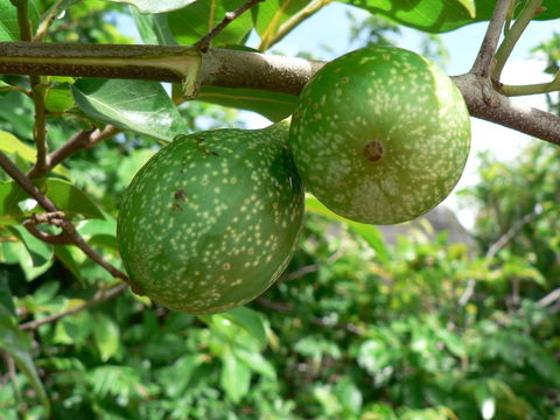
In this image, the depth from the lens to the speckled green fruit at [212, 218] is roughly 8 inches.
